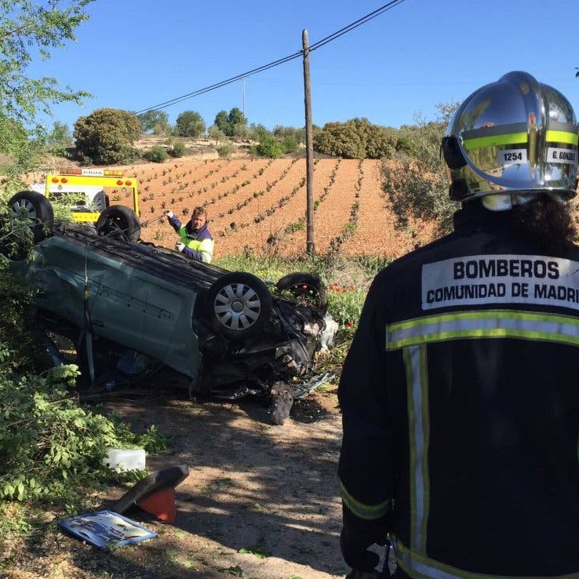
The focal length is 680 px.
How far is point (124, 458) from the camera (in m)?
4.906
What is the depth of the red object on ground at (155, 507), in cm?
432.0
